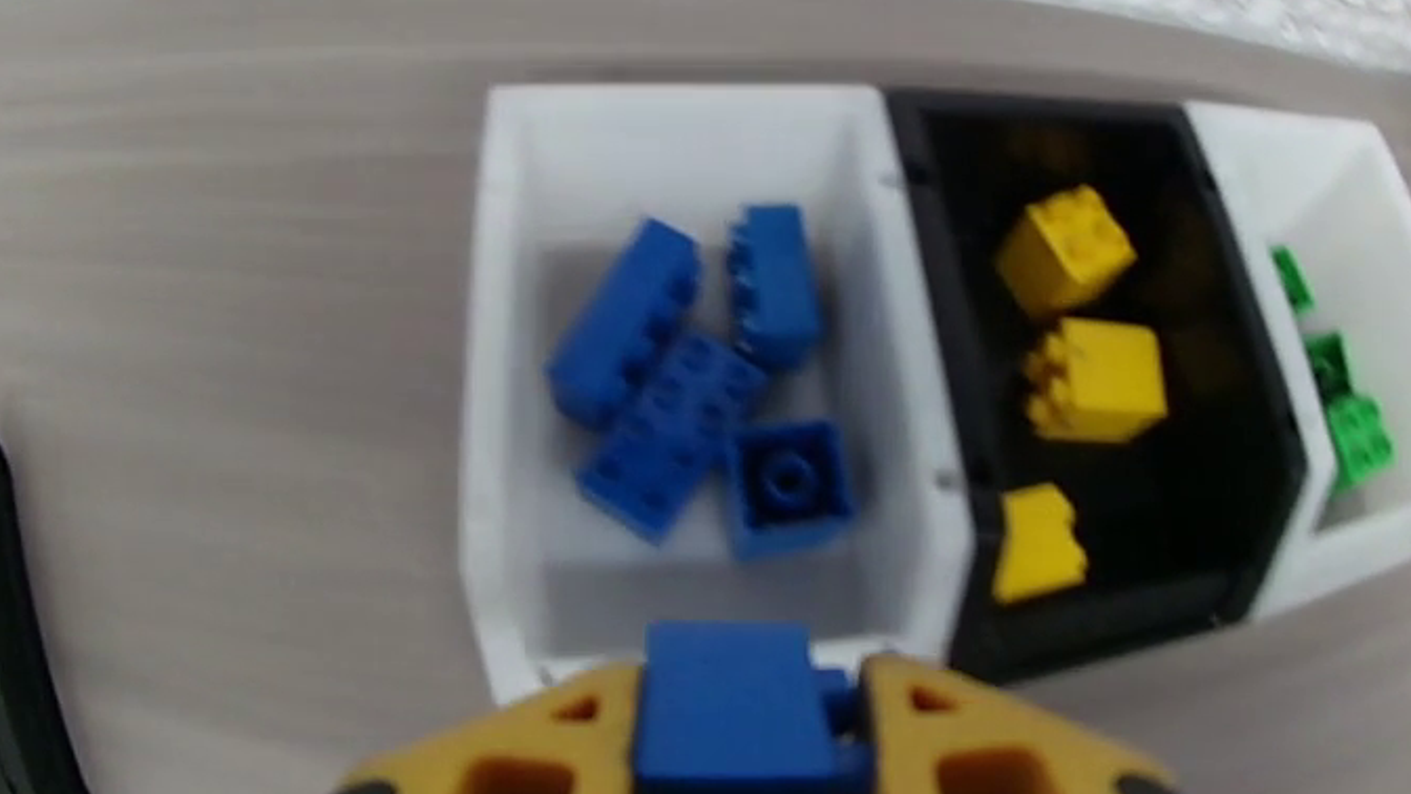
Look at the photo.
Q1. The gripper is over the blue lego at pixel <607, 351> and must go to the yellow brick at pixel <1069, 248>. Which way across the image should it move, right or left?
A1. right

Q2. Because of the black bin at pixel <1185, 507>, which side of the frame is the risky lane, left or right?
A2. right

Q3. Would placing the black bin at pixel <1185, 507> require less free space than placing the blue lego at pixel <607, 351>?
A3. no

Q4. After mirroring the image left-to-right, would the yellow brick at pixel <1069, 248> sit to the right or left of the blue lego at pixel <607, 351>?
A4. left

